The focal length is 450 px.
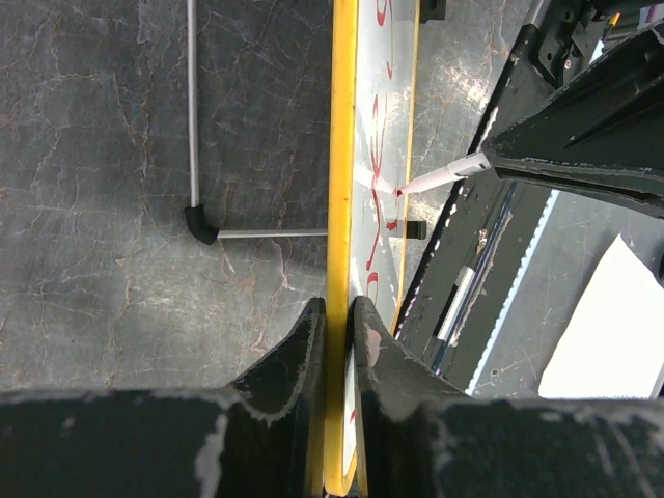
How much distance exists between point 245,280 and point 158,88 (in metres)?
0.12

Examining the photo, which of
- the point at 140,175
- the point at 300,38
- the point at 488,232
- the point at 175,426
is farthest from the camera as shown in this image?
the point at 488,232

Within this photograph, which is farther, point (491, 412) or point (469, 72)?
point (469, 72)

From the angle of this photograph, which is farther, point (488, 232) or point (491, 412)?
point (488, 232)

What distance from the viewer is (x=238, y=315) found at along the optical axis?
297mm

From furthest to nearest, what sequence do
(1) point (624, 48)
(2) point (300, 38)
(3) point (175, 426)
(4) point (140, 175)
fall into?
(2) point (300, 38) > (4) point (140, 175) > (1) point (624, 48) > (3) point (175, 426)

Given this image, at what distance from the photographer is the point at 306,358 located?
92 millimetres

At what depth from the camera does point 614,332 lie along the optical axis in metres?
0.56

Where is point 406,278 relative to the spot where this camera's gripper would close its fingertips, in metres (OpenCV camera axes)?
(0.058, 0.005, 0.217)

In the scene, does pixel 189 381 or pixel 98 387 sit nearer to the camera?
pixel 98 387

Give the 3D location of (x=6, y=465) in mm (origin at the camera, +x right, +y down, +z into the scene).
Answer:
(-23, 15, 32)

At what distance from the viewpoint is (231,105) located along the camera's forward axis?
26.5cm

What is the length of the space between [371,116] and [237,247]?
0.549 ft

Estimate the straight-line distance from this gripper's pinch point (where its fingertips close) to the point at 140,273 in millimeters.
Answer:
158

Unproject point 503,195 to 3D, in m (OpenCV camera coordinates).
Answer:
(0.157, -0.049, 0.405)

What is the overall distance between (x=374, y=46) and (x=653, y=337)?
68.7 centimetres

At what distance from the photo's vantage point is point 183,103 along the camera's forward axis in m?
0.25

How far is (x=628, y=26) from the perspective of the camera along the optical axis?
1.426 feet

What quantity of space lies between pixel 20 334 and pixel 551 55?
0.44m

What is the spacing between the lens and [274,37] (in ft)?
0.88

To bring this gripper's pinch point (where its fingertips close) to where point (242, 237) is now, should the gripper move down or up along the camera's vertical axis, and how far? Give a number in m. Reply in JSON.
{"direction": "up", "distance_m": 0.027}

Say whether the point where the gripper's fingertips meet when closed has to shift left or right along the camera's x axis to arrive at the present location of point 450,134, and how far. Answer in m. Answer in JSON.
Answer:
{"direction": "right", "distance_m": 0.092}

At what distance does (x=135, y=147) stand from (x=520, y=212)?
0.33m

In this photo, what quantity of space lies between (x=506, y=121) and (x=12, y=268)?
1.213ft

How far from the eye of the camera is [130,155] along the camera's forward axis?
0.24 meters

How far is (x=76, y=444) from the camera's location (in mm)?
33

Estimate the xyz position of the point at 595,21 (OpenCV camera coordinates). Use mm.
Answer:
(241, -209, 401)
